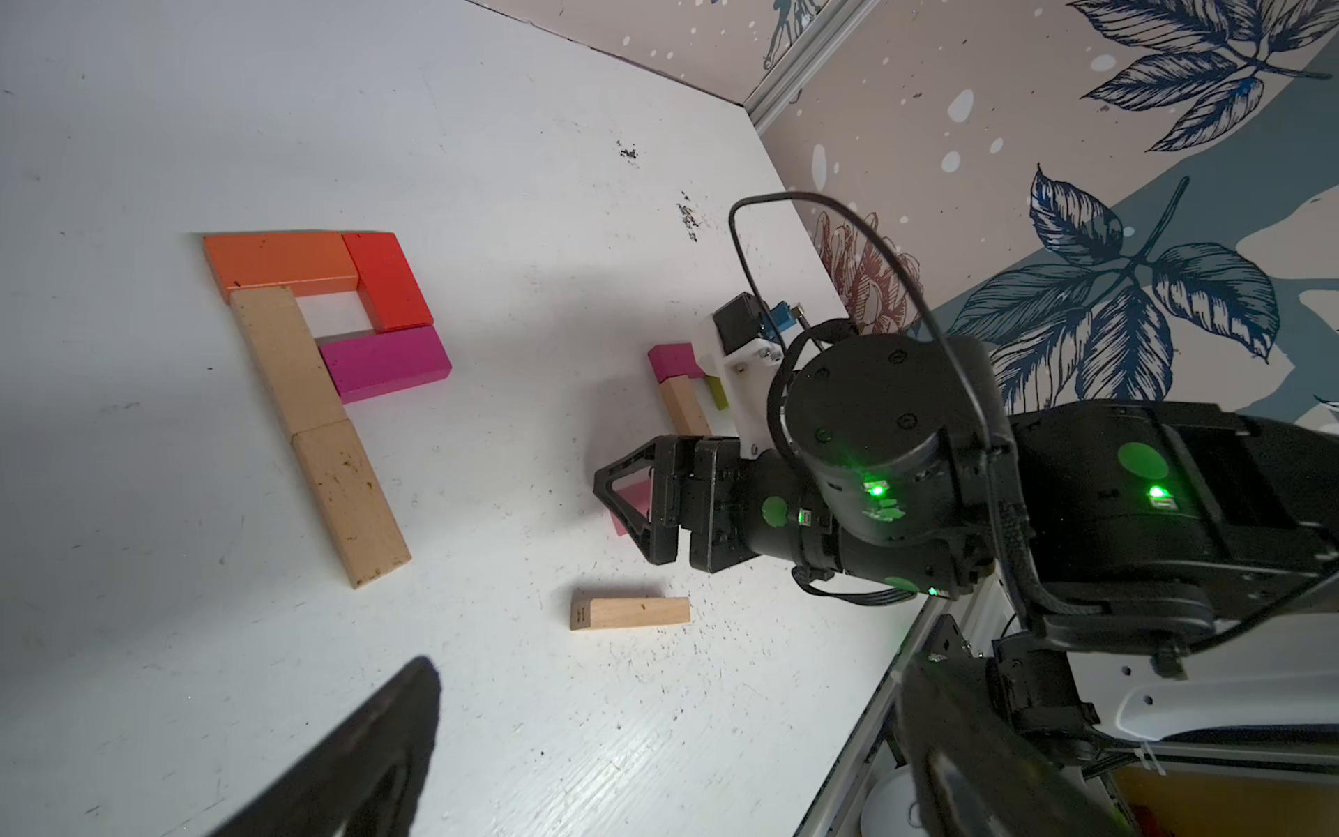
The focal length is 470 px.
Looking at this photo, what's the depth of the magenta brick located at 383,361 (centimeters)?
26.1 centimeters, roughly.

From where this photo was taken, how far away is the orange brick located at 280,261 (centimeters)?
Estimated at 24.8 centimeters.

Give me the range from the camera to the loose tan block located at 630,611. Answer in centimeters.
About 28.7 centimeters from the camera.

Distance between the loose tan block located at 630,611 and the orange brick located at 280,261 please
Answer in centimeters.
Straight line: 26.5 centimeters.

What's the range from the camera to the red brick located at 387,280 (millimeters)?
The red brick located at 387,280 sits about 279 millimeters away.

